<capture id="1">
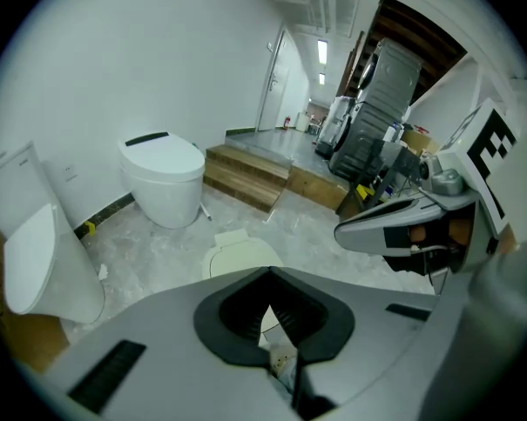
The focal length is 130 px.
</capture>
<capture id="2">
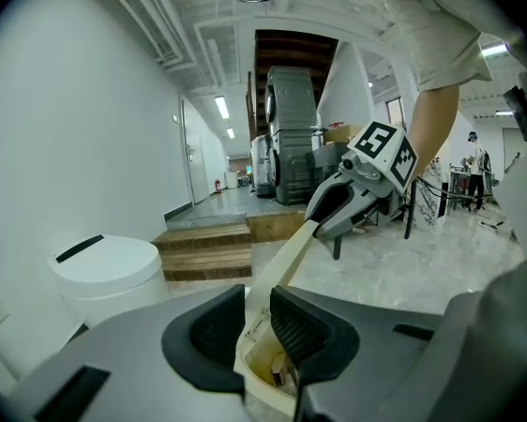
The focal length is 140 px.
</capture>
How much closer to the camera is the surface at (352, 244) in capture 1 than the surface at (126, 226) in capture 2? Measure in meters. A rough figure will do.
0.8 meters
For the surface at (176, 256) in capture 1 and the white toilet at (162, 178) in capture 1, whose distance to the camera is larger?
the surface at (176, 256) in capture 1
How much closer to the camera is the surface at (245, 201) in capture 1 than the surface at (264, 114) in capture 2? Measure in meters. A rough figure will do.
1.5 meters
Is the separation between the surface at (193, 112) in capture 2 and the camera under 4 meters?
yes
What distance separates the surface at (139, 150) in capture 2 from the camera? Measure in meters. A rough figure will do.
~1.1 meters
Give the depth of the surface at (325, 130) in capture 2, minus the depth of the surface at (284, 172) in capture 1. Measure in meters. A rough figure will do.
0.7 meters
